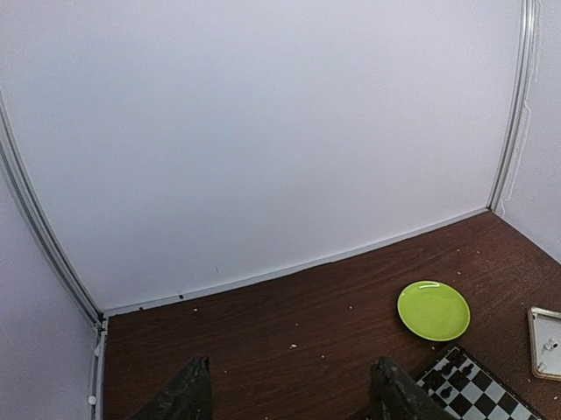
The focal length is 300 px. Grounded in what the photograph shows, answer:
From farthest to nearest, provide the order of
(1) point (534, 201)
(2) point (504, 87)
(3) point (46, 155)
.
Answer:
(1) point (534, 201), (2) point (504, 87), (3) point (46, 155)

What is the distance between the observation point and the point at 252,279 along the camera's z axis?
0.630m

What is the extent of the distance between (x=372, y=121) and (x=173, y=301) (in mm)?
562

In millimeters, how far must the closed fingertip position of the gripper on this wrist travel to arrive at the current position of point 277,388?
391

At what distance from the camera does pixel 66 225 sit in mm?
449

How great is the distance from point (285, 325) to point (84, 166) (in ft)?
1.502

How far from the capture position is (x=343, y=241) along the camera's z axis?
68.9 centimetres

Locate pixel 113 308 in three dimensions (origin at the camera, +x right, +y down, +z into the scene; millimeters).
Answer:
(-396, 203, 570)

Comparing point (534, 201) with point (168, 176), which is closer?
point (168, 176)

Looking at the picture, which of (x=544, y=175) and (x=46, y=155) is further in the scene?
(x=544, y=175)

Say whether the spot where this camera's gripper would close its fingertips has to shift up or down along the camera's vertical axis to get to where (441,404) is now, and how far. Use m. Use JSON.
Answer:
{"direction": "down", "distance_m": 0.229}

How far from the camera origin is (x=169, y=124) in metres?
0.437

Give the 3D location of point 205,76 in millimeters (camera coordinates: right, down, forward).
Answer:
(-130, -225, 417)

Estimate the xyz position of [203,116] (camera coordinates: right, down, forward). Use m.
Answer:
(-0.138, -0.167, 0.449)

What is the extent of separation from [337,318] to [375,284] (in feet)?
0.402

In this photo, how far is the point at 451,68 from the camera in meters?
0.543

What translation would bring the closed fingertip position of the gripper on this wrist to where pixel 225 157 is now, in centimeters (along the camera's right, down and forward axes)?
(-11.0, -15.9, 40.5)

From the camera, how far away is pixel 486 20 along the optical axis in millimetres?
498

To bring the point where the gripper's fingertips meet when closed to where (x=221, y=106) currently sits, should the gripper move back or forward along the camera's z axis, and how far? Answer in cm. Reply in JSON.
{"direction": "forward", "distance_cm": 35.7}

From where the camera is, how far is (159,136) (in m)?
0.441

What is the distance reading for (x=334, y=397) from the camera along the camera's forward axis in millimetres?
397

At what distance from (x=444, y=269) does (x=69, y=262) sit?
818 mm

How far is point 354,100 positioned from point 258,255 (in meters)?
0.375

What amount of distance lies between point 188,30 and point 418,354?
652 mm

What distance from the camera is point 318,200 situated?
0.608 meters

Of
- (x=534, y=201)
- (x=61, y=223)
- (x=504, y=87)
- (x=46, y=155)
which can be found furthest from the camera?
(x=534, y=201)

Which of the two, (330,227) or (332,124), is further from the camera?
(330,227)
